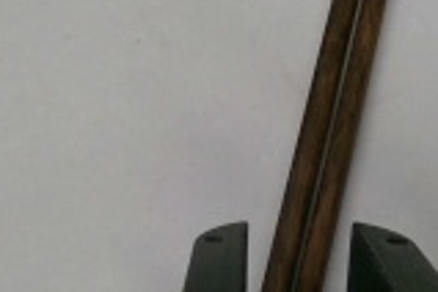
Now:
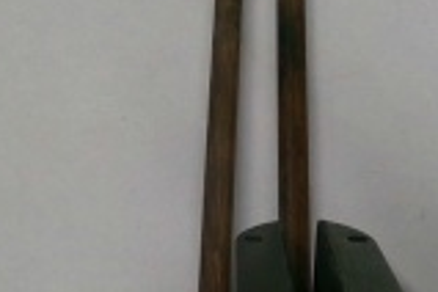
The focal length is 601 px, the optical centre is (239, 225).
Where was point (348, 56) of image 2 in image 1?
[388, 80]
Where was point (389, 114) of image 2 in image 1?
[435, 128]
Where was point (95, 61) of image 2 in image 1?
[157, 116]
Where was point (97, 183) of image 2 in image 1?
[179, 225]
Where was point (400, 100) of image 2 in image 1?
out of view
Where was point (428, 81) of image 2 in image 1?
out of view
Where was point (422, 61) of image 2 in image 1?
out of view
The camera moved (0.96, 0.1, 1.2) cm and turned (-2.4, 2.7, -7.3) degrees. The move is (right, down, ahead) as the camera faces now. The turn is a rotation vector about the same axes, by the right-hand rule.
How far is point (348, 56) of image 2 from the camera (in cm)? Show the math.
Match in image 1: (388, 80)
Lens distortion: small
Corrected for the turn = (388, 80) rotated by (2.4, -2.7, 7.3) degrees = (378, 73)
Shift in x = 378 − 348 = 30 px
Pixels from centre = 378 − 239 = 139 px
Depth = (focal length × move right − pixels from centre × move ahead) ÷ shift = (601 × 0.96 − 139 × 1.2) ÷ 30 = (576.96 − 166.8) ÷ 30 = 410.16 ÷ 30 = 13.7 cm
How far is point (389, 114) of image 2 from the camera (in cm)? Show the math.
Match in image 1: (435, 128)
Lens distortion: small
Corrected for the turn = (435, 128) rotated by (2.4, -2.7, 7.3) degrees = (418, 127)
Shift in x = 418 − 389 = 29 px
Pixels from centre = 418 − 239 = 179 px
Depth = (focal length × move right − pixels from centre × move ahead) ÷ shift = (601 × 0.96 − 179 × 1.2) ÷ 29 = (576.96 − 214.8) ÷ 29 = 362.16 ÷ 29 = 12.5 cm
